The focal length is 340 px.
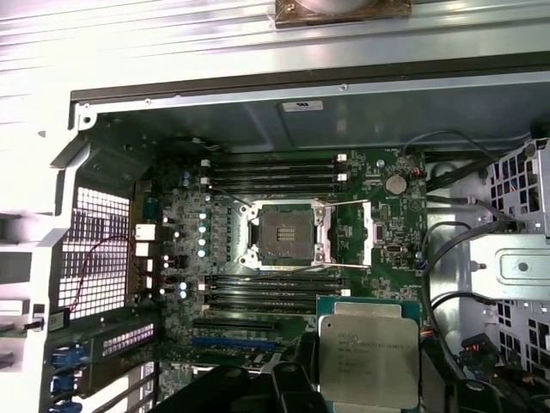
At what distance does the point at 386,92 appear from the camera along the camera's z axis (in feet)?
0.68

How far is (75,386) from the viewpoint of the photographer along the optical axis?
0.857ft

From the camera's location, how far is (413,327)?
0.469ft

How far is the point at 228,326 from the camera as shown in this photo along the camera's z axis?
0.35m

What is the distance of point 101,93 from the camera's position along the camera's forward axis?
0.795 ft

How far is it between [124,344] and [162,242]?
0.11m

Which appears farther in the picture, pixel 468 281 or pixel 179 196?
pixel 179 196

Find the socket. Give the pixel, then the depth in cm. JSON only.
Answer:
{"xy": [287, 239], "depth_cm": 34.4}

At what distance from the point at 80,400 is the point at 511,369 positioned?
321 millimetres

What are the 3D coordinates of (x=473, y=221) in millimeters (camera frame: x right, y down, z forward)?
(194, 8, 328)

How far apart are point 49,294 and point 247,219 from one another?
0.18 m

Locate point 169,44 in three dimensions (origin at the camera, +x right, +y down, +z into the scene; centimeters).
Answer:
(-12.9, -20.9, 42.0)

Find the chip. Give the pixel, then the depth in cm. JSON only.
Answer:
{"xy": [370, 354], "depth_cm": 14.3}

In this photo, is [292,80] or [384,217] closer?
[292,80]

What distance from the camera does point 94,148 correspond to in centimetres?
26.2

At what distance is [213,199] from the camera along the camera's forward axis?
0.36 meters

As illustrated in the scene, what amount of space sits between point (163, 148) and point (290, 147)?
13.1cm

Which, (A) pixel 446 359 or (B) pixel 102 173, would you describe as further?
(B) pixel 102 173

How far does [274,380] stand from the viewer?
10.6cm
